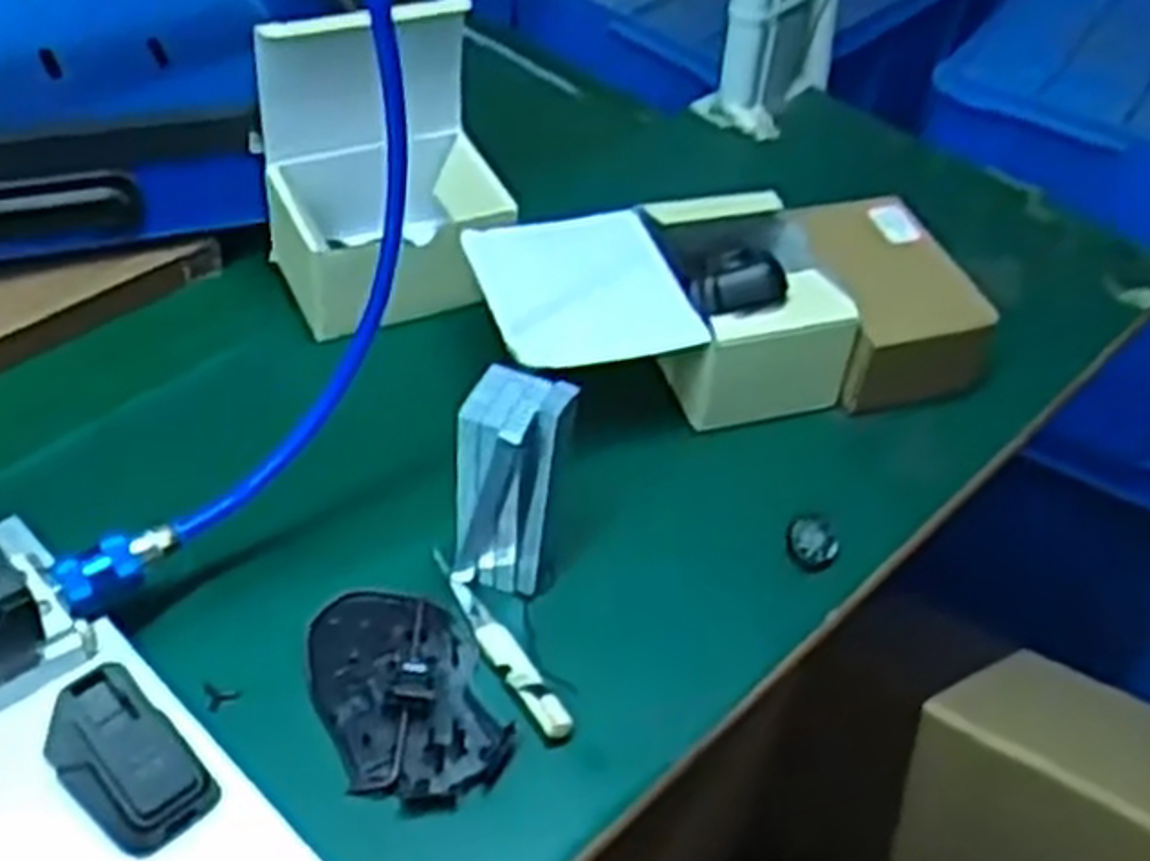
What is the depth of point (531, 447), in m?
0.58
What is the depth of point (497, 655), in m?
0.60
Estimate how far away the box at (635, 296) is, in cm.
72.6
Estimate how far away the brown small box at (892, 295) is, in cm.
76.1
